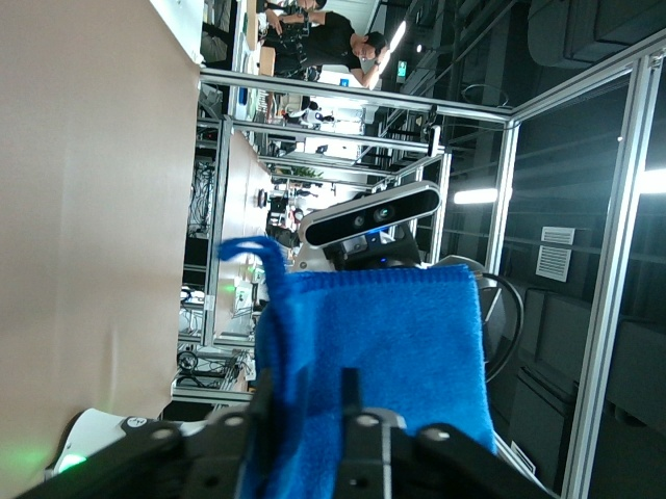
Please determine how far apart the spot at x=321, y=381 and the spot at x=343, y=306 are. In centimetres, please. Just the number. 3.0
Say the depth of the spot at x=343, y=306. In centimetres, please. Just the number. 15.9
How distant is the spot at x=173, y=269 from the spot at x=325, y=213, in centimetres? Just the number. 122.0
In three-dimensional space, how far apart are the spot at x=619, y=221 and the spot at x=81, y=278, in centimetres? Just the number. 118.9
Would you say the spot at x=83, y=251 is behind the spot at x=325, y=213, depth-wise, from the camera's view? yes
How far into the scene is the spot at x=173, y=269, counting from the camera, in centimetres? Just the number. 136.3
